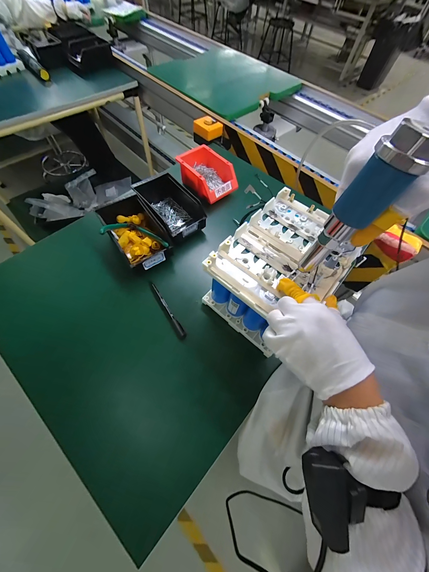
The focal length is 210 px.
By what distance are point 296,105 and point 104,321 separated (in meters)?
1.29

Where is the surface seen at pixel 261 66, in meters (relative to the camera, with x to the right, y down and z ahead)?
(0.276, -1.280, 1.225)

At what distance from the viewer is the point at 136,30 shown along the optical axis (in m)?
1.67

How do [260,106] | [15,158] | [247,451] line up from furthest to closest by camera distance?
[15,158] > [260,106] > [247,451]

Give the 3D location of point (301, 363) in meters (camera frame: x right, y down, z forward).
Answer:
(0.096, 0.086, 0.233)

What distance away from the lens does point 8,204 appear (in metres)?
1.52

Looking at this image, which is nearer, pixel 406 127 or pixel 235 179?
pixel 406 127

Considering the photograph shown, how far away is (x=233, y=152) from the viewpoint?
0.82 m

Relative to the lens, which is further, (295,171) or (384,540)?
(295,171)

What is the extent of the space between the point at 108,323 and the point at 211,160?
53.0 centimetres

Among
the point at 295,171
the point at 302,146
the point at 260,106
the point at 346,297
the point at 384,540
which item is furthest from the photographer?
the point at 302,146

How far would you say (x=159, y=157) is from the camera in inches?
53.83

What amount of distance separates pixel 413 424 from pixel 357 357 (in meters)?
0.11

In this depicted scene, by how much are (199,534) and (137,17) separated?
3123mm

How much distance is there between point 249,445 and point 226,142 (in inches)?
38.03

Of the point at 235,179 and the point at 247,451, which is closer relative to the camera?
the point at 247,451

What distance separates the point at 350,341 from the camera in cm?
22.5

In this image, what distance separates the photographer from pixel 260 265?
1.097 feet

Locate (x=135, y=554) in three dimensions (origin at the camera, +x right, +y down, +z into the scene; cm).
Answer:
(-10.8, 36.5, 28.6)

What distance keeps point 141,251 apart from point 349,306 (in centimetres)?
50.5

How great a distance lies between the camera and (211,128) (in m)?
0.76

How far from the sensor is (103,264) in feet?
1.62

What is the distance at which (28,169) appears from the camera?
1918 millimetres
